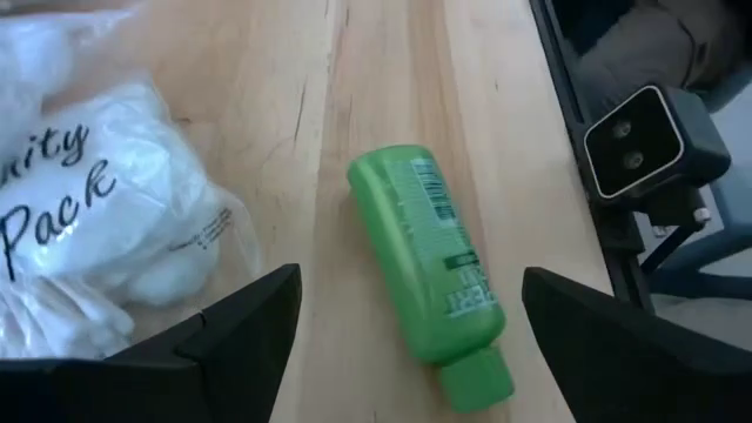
What's the distance from the claw tips to the green bottle at pixel (x=431, y=269)? Round it. Don't use digits.
two centimetres
